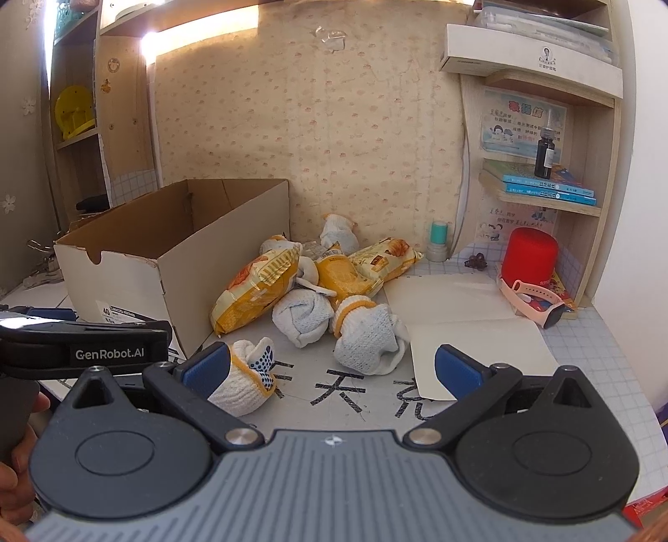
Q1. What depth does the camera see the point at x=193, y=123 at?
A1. The point at x=193, y=123 sits about 49.2 centimetres away.

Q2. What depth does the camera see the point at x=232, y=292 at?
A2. The point at x=232, y=292 sits about 30.2 centimetres away.

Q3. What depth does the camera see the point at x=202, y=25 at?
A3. The point at x=202, y=25 sits about 39.4 centimetres away.

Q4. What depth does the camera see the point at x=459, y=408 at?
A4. The point at x=459, y=408 sits about 6.5 centimetres away.

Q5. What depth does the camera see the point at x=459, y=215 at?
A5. The point at x=459, y=215 sits about 47.6 centimetres away.

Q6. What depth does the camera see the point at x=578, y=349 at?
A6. The point at x=578, y=349 sits about 28.8 centimetres away.

